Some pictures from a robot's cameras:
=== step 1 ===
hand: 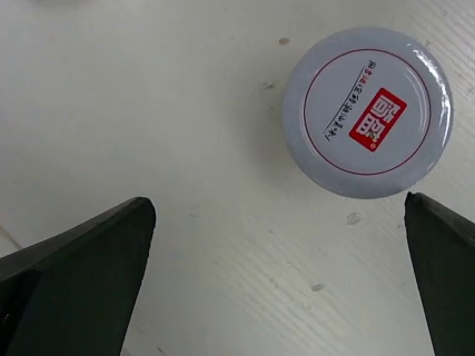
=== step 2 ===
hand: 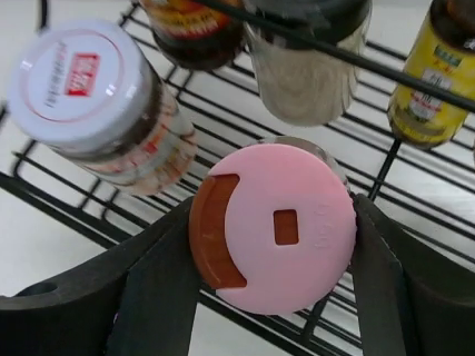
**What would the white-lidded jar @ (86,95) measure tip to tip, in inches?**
approximately 4.0 inches

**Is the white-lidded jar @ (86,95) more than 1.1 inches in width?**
yes

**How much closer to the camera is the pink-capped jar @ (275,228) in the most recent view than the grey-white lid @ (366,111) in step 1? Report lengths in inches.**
1.3 inches

